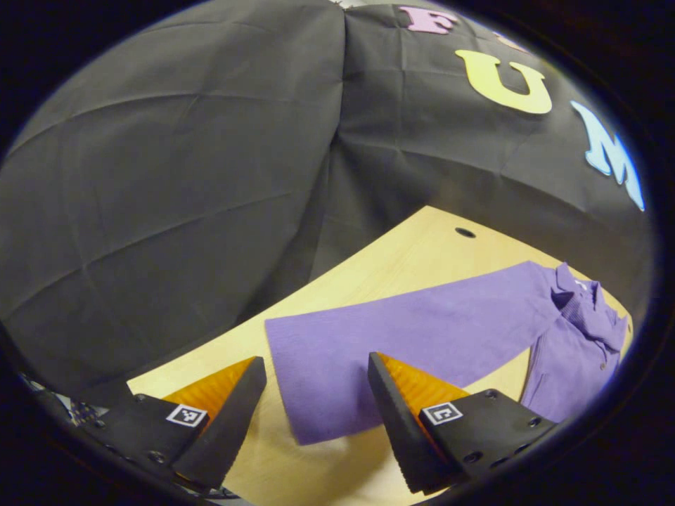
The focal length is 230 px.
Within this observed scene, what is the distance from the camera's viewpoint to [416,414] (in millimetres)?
68

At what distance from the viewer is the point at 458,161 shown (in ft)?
1.986

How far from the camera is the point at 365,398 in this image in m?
0.135

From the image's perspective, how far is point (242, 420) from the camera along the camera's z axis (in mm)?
78

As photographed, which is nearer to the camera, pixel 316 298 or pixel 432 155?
pixel 316 298

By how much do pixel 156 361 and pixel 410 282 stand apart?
0.758 m

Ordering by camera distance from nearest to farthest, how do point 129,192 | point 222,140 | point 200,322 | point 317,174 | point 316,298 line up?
point 316,298 < point 129,192 < point 222,140 < point 200,322 < point 317,174

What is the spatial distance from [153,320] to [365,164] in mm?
952

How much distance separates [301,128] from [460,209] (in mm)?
631

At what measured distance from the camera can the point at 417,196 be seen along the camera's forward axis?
75.0 cm

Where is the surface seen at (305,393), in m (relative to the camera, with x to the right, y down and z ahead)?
(-0.021, 0.118, 0.134)

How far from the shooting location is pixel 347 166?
879mm

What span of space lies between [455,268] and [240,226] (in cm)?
58.1

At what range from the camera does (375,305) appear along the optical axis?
0.239 meters

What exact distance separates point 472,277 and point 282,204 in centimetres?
63.8

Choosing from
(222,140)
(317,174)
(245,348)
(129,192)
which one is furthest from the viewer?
(317,174)

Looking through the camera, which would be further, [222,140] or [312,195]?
[312,195]

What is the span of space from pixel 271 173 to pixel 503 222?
77.1 cm

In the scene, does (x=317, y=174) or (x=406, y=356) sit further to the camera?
(x=317, y=174)

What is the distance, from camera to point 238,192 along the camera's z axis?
58.2 cm

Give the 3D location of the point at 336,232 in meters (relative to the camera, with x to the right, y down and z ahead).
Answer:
(-0.004, -0.108, 1.028)

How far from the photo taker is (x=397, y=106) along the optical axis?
25.61 inches

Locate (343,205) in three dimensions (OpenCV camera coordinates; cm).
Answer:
(2.8, -23.4, 95.9)
